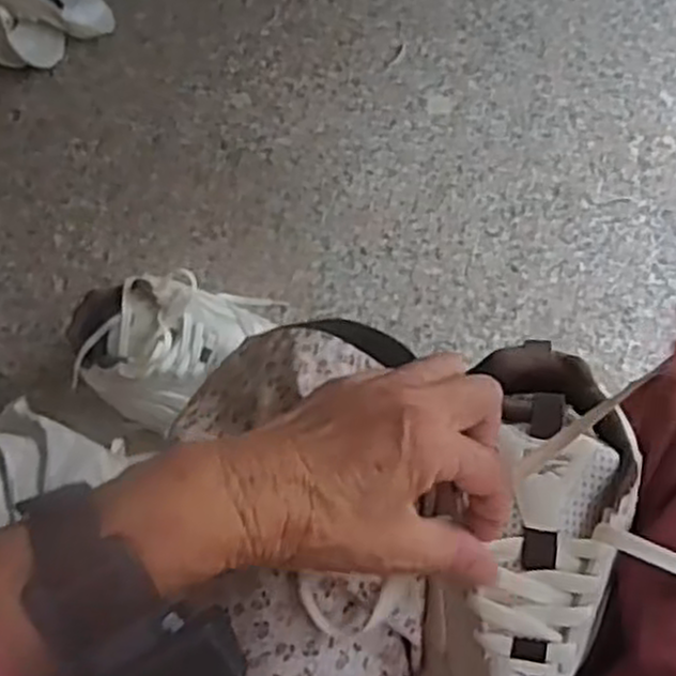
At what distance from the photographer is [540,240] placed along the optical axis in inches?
36.09

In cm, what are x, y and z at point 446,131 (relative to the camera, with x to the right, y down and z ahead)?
(14.1, -26.1, 99.5)

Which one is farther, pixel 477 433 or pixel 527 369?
pixel 527 369

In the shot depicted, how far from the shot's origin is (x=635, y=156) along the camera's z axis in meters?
0.945

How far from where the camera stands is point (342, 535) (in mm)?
313

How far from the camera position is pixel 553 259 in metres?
0.904

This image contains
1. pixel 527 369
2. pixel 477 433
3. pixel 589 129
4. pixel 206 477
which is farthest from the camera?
pixel 589 129

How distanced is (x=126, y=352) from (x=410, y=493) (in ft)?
1.823

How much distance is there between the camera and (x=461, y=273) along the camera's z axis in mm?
914

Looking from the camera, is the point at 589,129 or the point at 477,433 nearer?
the point at 477,433

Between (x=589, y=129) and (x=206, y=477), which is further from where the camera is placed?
(x=589, y=129)

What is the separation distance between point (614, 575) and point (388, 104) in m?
0.764

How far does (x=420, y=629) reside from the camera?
0.399 m

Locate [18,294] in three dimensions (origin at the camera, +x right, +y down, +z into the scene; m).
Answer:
(-0.358, -0.053, 0.976)

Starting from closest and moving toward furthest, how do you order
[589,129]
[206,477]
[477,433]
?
[206,477], [477,433], [589,129]

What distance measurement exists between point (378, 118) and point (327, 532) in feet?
2.585

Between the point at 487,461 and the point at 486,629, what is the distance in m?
0.081

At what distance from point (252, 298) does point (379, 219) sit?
0.571ft

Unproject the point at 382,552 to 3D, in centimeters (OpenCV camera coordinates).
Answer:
(2.0, 8.3, 32.2)

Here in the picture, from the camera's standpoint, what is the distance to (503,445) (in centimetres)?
38.7

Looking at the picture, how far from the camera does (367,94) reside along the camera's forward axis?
103.2 cm

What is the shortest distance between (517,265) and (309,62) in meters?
0.404

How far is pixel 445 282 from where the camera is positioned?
2.991 feet
